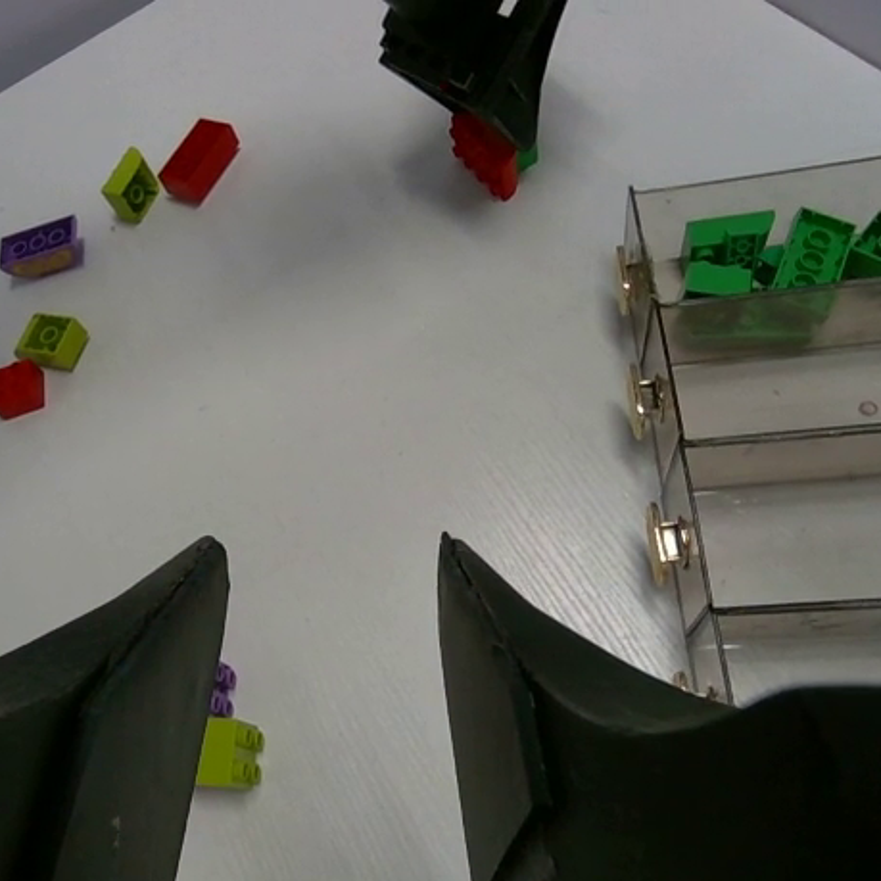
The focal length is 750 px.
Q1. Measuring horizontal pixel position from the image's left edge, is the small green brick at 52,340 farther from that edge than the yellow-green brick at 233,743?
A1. No

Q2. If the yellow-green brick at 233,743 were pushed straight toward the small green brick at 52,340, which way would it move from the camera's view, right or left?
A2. Left

